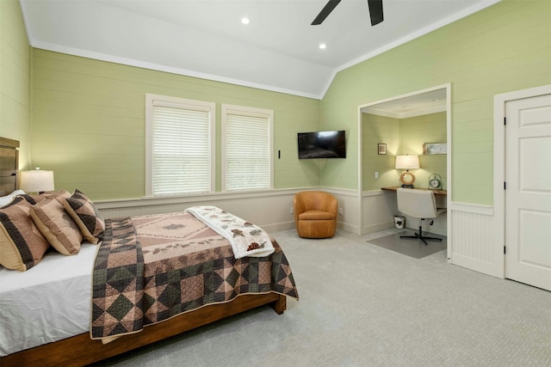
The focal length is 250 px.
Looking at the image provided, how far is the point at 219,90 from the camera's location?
452cm

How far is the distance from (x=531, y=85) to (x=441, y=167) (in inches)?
93.8

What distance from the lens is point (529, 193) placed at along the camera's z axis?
286cm

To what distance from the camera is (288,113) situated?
5.33m

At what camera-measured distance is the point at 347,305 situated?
8.08ft

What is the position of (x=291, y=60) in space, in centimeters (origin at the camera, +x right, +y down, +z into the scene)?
(30, -231, 473)

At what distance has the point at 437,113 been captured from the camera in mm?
5059

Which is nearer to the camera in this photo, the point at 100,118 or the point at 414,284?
the point at 414,284

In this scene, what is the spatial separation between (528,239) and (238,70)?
15.5 feet

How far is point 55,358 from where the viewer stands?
1.53m

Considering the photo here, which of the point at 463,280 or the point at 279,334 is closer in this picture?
the point at 279,334

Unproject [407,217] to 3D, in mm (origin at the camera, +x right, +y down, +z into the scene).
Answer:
(2837, 739, 5406)

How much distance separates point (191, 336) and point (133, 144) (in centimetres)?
295

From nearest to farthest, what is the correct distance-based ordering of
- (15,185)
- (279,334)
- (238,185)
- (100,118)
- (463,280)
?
(279,334) < (15,185) < (463,280) < (100,118) < (238,185)

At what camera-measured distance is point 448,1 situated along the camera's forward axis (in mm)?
3121

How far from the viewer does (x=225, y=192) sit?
461 cm

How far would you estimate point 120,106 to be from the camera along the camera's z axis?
3.71 m

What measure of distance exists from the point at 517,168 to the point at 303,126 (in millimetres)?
3580

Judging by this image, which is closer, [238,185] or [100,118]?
[100,118]

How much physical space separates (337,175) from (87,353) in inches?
186

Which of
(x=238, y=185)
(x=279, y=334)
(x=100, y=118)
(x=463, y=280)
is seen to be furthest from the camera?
(x=238, y=185)

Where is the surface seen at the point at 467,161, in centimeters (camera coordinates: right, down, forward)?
(254, -30, 333)

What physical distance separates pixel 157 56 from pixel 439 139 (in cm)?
531
